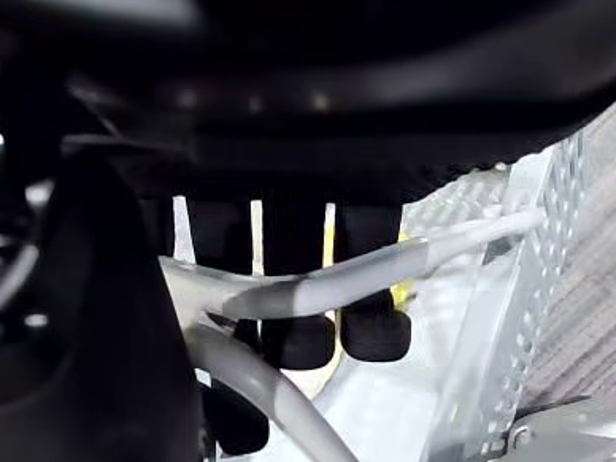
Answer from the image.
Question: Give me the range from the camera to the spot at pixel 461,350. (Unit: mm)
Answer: 197 mm

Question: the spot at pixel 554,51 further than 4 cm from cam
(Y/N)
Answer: Y

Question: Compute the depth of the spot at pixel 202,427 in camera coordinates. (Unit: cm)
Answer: 8 cm

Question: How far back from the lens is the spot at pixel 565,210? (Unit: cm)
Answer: 24 cm

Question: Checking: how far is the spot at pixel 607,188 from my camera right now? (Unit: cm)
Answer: 61 cm

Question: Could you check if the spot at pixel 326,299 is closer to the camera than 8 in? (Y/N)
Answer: Y

